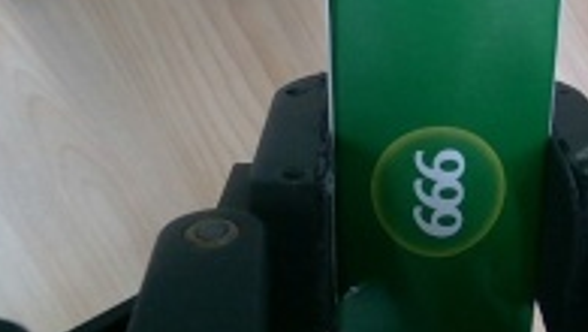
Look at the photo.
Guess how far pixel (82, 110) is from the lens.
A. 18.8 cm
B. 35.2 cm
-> B. 35.2 cm
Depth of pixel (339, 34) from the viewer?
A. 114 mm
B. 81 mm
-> B. 81 mm
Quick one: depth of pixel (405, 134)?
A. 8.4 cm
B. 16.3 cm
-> A. 8.4 cm
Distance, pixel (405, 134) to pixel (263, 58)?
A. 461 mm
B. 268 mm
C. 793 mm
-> B. 268 mm
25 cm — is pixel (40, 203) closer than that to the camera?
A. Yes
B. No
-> B. No
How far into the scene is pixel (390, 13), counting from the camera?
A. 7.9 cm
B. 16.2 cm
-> A. 7.9 cm
